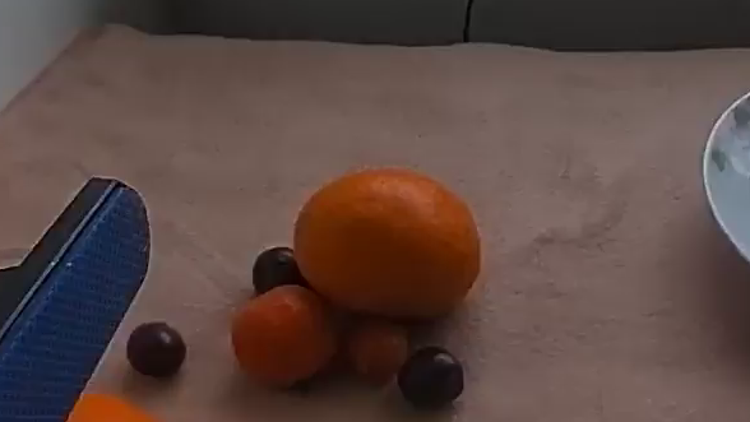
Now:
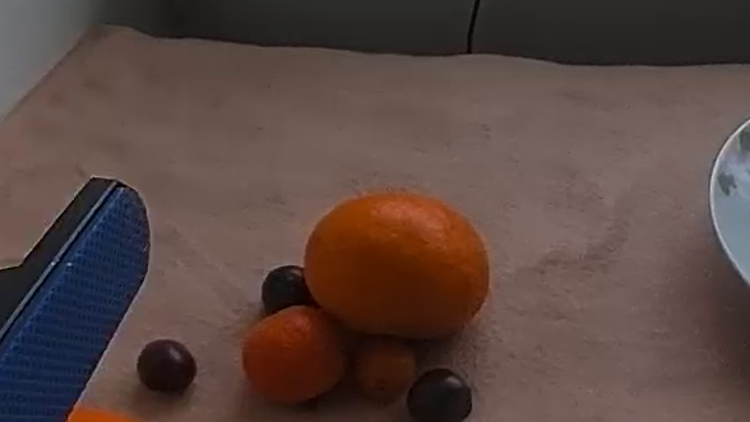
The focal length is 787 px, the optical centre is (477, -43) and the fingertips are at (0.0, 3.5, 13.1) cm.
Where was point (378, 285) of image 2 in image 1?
[368, 261]
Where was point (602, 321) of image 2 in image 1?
[600, 300]
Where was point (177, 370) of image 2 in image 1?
[167, 352]
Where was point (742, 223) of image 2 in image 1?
[739, 199]
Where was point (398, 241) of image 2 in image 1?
[388, 216]
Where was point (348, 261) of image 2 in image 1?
[338, 239]
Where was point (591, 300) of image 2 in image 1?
[588, 278]
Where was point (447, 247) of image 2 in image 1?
[437, 222]
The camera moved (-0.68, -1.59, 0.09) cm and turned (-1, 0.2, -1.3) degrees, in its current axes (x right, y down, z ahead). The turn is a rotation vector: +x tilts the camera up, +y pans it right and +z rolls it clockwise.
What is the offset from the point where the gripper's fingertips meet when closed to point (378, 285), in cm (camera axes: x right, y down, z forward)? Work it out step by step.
Match in image 1: (368, 261)
Lens distortion: too large to triangulate
Depth ≈ 26.6 cm
Right of the camera ≈ -3.6 cm
Down from the camera ≈ 11.9 cm
From the fingertips = (right, down, depth) − fingertips = (-3.6, 11.9, 26.6) − (0.0, 3.5, 13.1) = (-3.6, 8.4, 13.5) cm
Between the fingers? no
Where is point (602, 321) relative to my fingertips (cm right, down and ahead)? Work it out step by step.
Match in image 1: (600, 300)
Lens distortion: too large to triangulate
Depth ≈ 30.2 cm
Right of the camera ≈ 5.2 cm
Down from the camera ≈ 15.3 cm
From the fingertips = (right, down, depth) − fingertips = (5.2, 15.3, 30.2) − (0.0, 3.5, 13.1) = (5.2, 11.8, 17.1) cm
Between the fingers? no
